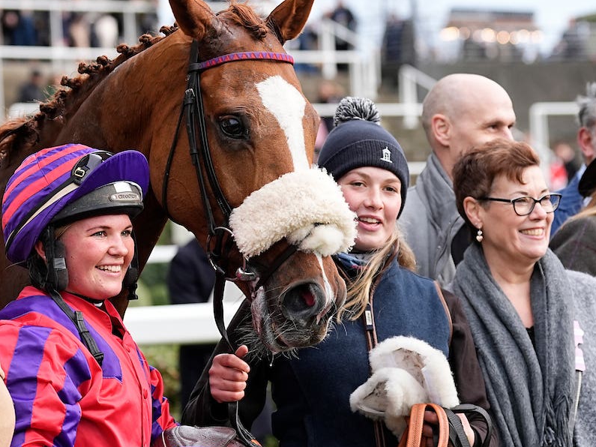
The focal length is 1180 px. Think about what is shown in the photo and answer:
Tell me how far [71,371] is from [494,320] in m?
1.46

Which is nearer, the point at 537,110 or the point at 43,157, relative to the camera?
the point at 43,157

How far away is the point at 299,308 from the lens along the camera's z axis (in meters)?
2.82

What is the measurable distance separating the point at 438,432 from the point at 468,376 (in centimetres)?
33

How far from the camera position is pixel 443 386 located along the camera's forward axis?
3007 mm

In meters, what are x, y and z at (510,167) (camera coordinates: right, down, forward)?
(0.64, -0.17, 3.63)

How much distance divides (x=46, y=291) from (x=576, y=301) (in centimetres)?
174

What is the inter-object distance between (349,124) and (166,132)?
596 mm

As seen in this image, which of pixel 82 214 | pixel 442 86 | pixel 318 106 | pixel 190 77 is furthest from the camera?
pixel 318 106

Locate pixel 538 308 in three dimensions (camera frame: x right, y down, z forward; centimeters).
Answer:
(71, 25, 356)

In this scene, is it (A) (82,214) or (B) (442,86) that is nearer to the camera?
(A) (82,214)

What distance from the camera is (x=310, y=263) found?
9.24ft

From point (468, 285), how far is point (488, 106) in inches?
37.4

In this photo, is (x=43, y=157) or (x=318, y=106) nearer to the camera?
(x=43, y=157)

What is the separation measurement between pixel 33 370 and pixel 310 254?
2.44 feet

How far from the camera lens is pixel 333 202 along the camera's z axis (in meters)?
2.81

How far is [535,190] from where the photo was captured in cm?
361

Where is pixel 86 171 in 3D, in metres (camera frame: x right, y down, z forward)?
(-0.48, -0.12, 2.63)

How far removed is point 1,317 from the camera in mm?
2612

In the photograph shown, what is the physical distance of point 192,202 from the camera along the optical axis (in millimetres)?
3130

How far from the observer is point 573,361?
11.4 feet

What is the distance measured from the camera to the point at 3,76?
17116mm

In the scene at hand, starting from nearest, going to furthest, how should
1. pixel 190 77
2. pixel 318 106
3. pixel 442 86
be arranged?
1. pixel 190 77
2. pixel 442 86
3. pixel 318 106
